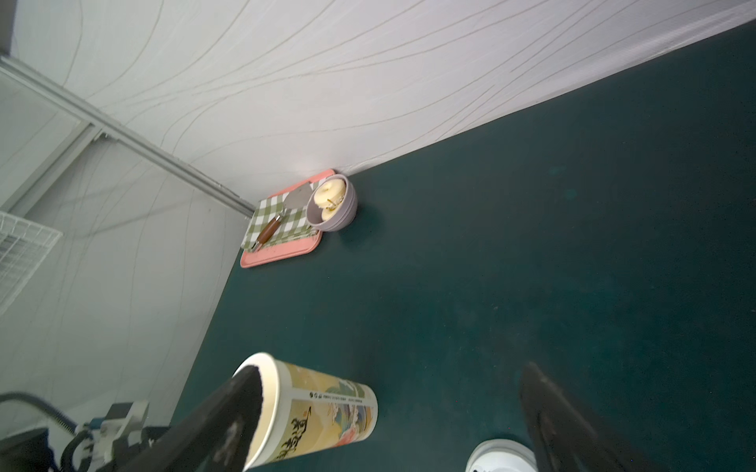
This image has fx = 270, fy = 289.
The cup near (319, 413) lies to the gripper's left.
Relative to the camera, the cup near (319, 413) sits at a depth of twenty-seven centimetres.
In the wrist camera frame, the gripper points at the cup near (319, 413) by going down.
